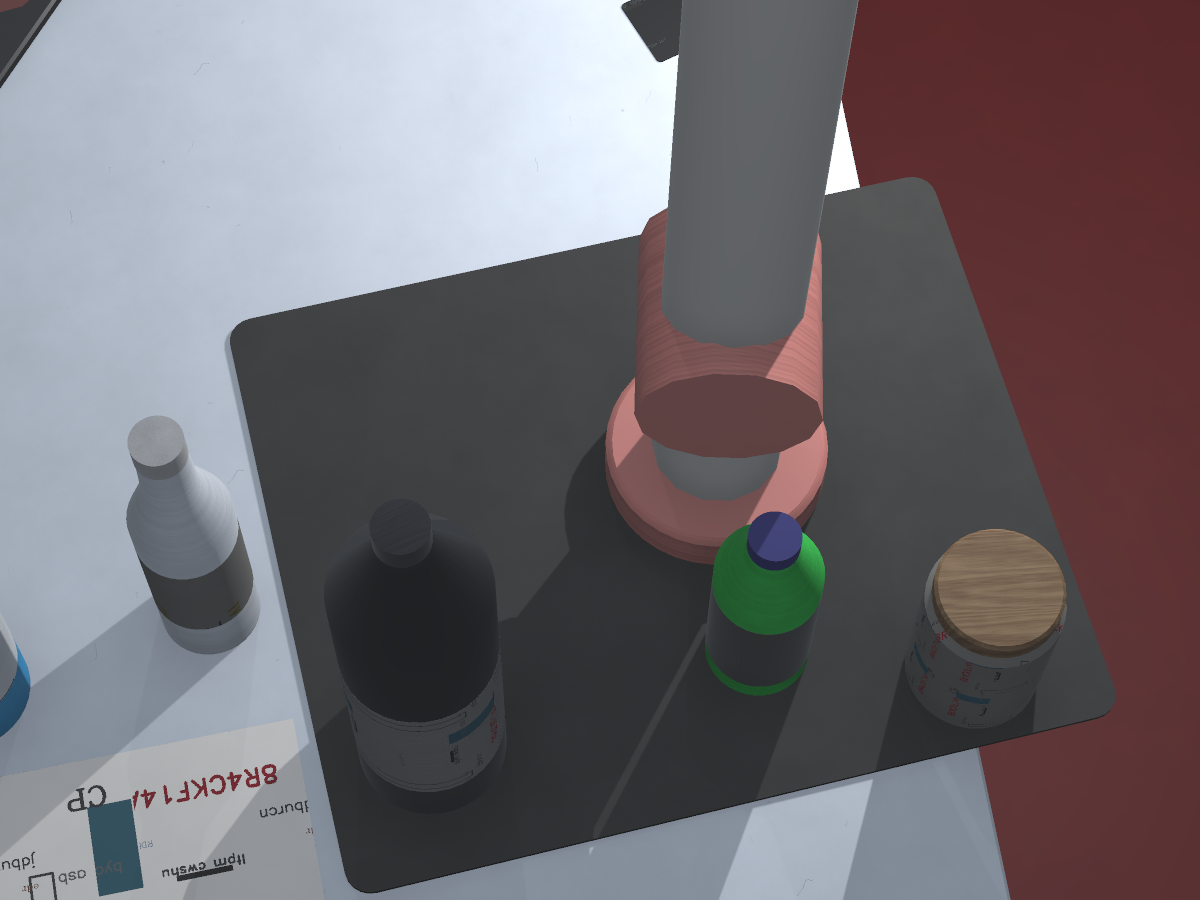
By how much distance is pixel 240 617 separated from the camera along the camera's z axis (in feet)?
5.08

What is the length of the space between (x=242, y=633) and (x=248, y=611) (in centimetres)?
1.9

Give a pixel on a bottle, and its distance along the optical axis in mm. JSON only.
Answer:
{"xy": [189, 543], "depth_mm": 1439}

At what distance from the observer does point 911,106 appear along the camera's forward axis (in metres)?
2.54

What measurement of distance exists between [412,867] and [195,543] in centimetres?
23.3

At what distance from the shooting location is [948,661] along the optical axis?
4.839ft

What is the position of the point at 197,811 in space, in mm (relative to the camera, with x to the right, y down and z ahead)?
(-236, 212, 1529)

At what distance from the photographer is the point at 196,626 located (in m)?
1.53

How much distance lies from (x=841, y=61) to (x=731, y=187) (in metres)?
0.10

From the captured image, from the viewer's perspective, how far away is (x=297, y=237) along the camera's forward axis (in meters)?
1.70

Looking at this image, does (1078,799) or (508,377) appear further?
(1078,799)

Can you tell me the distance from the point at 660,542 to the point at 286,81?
426 mm

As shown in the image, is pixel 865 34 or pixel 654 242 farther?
pixel 865 34

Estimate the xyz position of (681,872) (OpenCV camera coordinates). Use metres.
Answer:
(0.047, 0.245, 1.515)

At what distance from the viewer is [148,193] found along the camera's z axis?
1.71 meters

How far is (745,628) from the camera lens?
4.829ft

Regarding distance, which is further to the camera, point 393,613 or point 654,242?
point 654,242

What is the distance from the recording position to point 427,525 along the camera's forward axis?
1.27 metres
